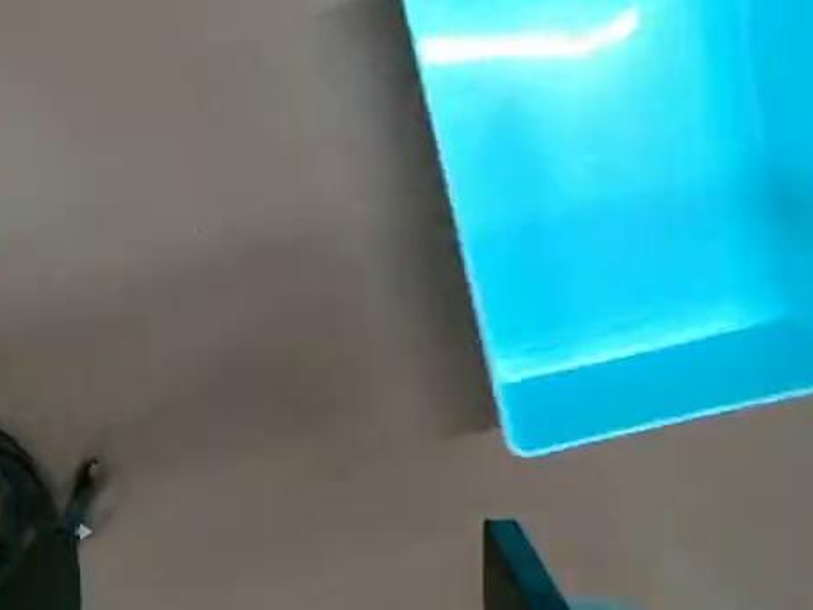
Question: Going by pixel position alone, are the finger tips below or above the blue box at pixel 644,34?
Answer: below

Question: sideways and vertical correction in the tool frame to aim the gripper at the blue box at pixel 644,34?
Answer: right: 22.6 cm; up: 18.9 cm

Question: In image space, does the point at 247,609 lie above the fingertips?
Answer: no

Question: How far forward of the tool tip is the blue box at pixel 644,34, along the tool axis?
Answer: ~33.6 cm

